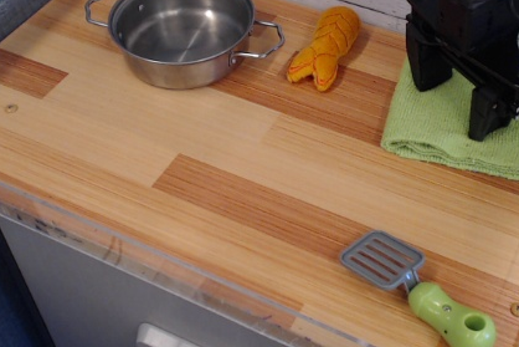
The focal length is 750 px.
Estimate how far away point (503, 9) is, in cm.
42.1
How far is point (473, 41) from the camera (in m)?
0.42
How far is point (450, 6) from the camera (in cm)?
42.0
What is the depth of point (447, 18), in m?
0.43
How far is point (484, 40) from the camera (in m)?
0.43
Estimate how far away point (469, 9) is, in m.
0.41
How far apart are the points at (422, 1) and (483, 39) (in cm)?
5.3
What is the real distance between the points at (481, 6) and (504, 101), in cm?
5.7
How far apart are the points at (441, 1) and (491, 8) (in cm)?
2.8
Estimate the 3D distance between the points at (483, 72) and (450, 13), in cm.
4.4
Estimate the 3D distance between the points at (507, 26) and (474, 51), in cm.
2.5
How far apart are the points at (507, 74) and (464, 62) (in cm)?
4.0
